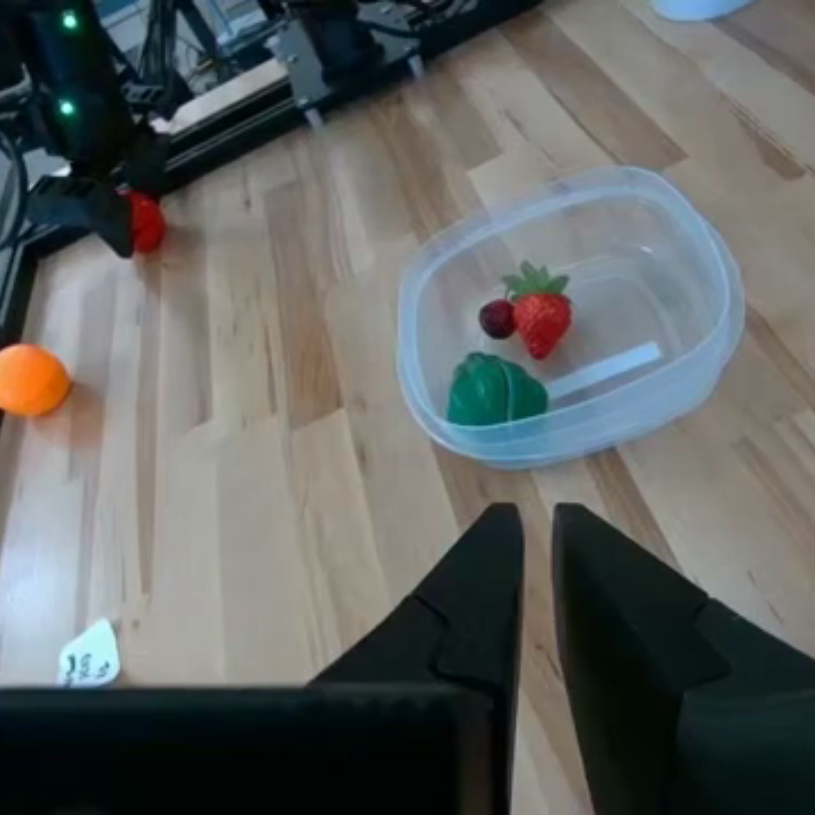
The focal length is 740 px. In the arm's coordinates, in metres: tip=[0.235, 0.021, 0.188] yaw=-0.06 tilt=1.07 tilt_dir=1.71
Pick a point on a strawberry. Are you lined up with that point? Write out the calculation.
Strawberry: pixel (535, 311)
Spot straight below the gripper: (709, 812)
Error right in the picture ≈ -0.043 m
Error up in the picture ≈ 0.236 m
Picture right, in the arm's axes = (cos(yaw), sin(yaw)) = (cos(-0.06), sin(-0.06)) = (0.998, -0.060)
Picture up, in the arm's axes = (-sin(yaw), cos(yaw)) = (0.060, 0.998)
Move = error right × picture right + error up × picture up = -0.043 × (0.998, -0.060) + 0.236 × (0.060, 0.998) = (-0.029, 0.238) m
New position = tip + move = (0.235, 0.021) + (-0.029, 0.238) = (0.206, 0.259) m
Distance to move = √((-0.029)² + 0.238²) = 0.240 m
Lined up (within 0.02 m)? 0.240 ≥ 0.02, so no
